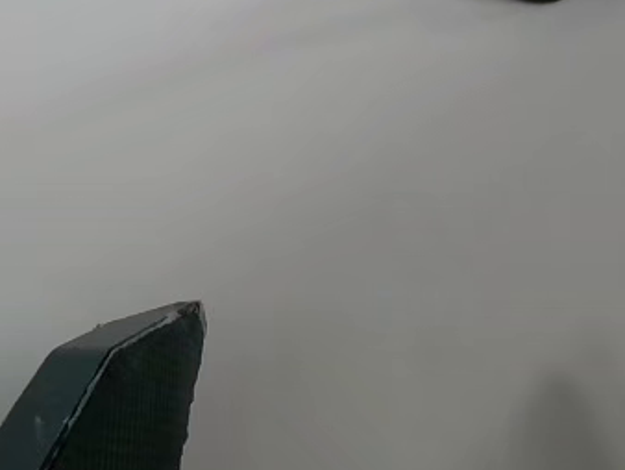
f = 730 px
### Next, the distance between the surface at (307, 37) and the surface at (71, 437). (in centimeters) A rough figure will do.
It comes to 14 cm.

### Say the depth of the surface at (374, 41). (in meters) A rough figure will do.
0.18 m, roughly.

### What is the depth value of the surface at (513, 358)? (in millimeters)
I'd estimate 121 mm.

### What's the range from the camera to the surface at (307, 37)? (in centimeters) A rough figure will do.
Around 19 cm.

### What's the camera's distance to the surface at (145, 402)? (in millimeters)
Roughly 82 mm from the viewpoint.

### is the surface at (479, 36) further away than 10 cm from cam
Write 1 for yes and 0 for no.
1

